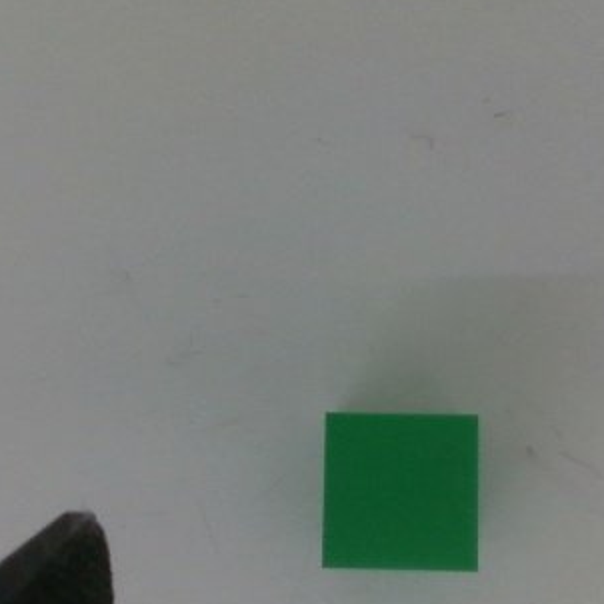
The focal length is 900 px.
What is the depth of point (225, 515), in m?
0.335
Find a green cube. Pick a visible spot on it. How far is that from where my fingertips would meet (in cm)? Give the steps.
Where the fingertips would meet: at (384, 577), depth ≈ 11.9 cm
Green cube: at (399, 457), depth ≈ 28.6 cm
Ahead = object depth - fingertip depth = 28.6 - 11.9 = 16.7 cm
Right of the fingertips ≈ 1.4 cm
Down from the fingertips ≈ 0.7 cm
Distance = sqrt(ahead^2 + right^2 + down^2) = sqrt(16.7^2 + 1.4^2 + 0.7^2) = 16.8 cm
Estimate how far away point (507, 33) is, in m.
0.358
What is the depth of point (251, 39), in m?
0.357
